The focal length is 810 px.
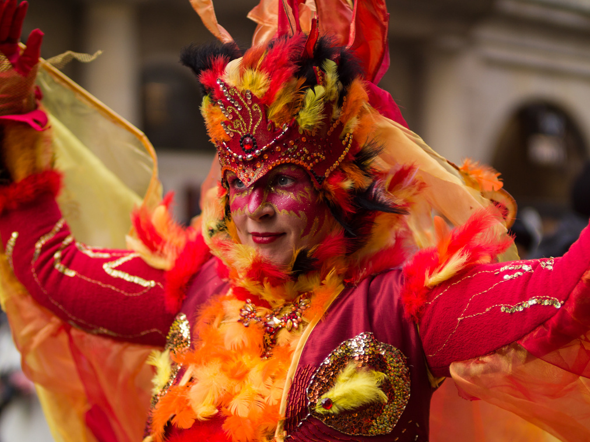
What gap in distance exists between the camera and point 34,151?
2278mm

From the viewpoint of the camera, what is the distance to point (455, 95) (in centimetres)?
979

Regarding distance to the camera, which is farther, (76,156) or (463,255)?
(76,156)

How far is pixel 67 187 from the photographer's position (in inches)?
101

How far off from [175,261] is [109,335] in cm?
29

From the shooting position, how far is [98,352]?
2404mm

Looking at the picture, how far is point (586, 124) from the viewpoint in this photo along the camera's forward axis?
448 inches

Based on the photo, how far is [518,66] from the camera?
10.6m

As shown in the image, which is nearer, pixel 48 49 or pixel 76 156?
pixel 76 156

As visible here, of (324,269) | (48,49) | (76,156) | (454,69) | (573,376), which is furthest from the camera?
(454,69)

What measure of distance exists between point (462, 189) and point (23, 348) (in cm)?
136

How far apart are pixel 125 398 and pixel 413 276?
3.48 feet

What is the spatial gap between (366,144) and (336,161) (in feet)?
0.31

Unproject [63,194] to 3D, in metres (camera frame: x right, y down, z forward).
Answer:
(-0.71, -0.08, 2.53)

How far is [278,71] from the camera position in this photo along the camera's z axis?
183cm

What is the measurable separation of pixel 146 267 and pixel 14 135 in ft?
1.67

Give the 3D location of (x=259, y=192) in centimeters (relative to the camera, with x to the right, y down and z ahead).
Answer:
(-8, -6, 185)

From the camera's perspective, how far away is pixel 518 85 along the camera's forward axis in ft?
34.6

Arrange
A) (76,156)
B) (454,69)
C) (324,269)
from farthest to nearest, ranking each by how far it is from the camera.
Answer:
(454,69) → (76,156) → (324,269)

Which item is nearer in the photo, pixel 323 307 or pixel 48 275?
pixel 323 307

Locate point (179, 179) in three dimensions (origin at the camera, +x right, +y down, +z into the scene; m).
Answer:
(-1.14, -0.41, 8.08)

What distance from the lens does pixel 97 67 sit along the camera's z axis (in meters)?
7.27

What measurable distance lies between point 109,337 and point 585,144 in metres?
10.4
